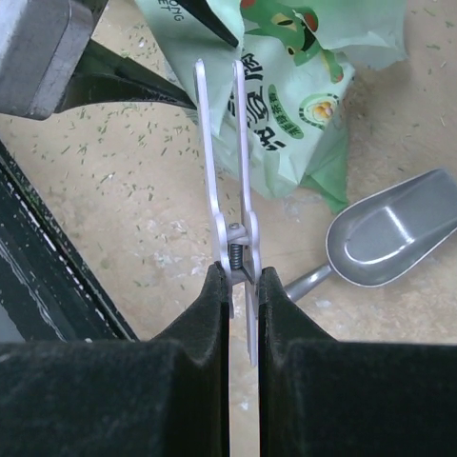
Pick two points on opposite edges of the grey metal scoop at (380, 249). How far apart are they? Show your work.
Real span ≈ 8.2 cm
Endpoints: (351, 205), (398, 276)
Span in the image = √((398 - 351)² + (276 - 205)²) = 85 px
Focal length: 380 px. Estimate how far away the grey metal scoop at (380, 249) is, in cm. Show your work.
Distance = focal length · real span / span in the image = 380 · 8.2 / 85 = 36.7 cm
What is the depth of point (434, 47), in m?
0.378
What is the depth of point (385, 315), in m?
0.391
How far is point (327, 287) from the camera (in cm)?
40.5
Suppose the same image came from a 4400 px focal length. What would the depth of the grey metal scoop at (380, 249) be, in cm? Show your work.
Distance = focal length · real span / span in the image = 4400 · 8.2 / 85 = 424.5 cm
